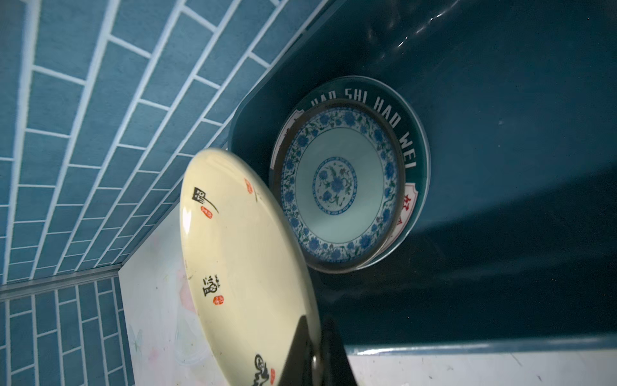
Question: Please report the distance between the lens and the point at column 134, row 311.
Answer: ~62.7 cm.

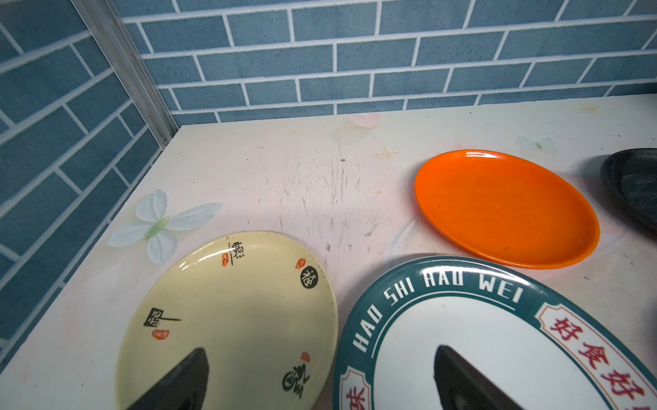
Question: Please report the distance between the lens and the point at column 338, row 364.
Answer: ~15.0 cm.

